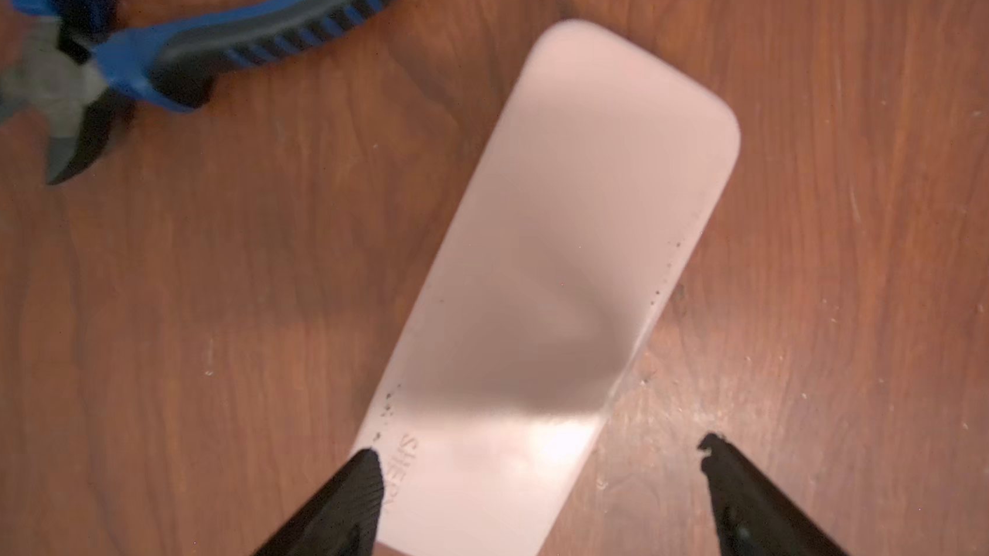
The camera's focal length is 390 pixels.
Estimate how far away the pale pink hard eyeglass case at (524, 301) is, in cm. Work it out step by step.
True span ≈ 6.8 cm
Edges: (434, 259), (636, 353)
Span in the image = √((636 − 434)² + (353 − 259)²) = 223 px
Distance from the camera = focal length × true span ÷ span in the image = 390 × 6.8 ÷ 223 = 11.9 cm
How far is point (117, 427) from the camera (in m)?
0.15
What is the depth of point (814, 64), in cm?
14.3
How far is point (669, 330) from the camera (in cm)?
15.2
